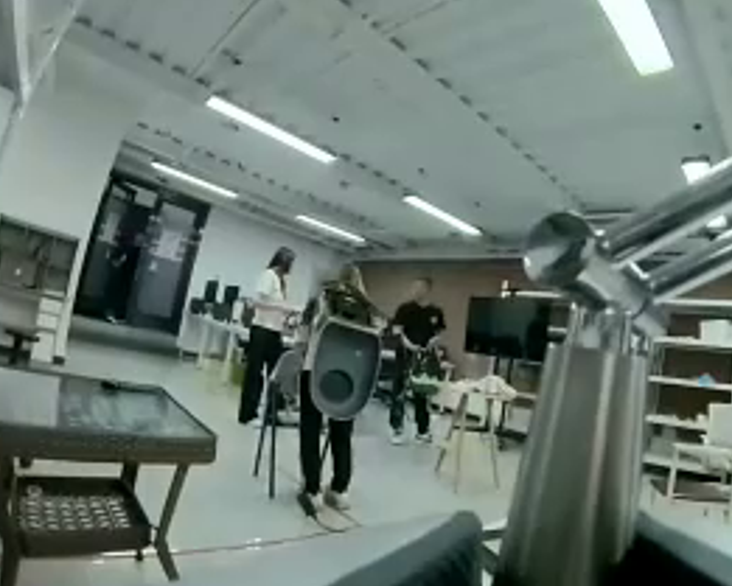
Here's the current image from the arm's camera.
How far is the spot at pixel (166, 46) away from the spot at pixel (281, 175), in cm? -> roughly 225.6 centimeters
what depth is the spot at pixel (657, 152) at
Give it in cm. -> roughly 276.4 centimeters
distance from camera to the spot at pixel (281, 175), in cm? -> roughly 545.7 centimeters
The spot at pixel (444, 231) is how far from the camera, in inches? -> roughly 199.5 inches
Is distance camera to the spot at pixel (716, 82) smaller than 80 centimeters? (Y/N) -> N
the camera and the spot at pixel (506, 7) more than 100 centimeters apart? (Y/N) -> Y
